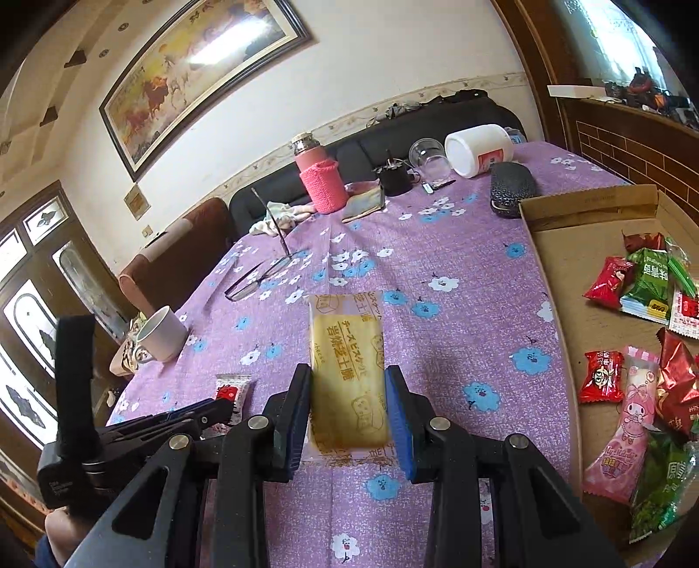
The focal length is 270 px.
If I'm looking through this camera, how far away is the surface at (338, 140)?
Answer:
137.6 centimeters
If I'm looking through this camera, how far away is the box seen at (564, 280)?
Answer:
16.9 centimeters
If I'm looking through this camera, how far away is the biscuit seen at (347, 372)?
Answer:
11.8 centimeters
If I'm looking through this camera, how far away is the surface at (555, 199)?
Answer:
19.4 centimeters
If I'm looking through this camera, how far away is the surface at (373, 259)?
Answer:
31.4 centimeters
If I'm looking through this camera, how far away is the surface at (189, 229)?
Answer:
141.9 centimeters
